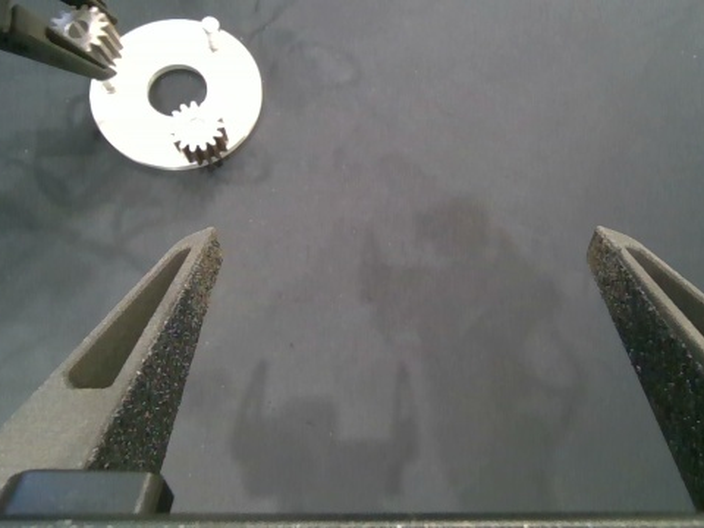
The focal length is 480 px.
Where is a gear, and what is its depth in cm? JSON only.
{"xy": [198, 129], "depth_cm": 36.0}
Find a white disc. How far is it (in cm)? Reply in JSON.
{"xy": [166, 46], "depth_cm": 40.3}
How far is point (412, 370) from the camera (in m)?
0.365
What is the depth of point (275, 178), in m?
0.392
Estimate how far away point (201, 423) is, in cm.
34.3
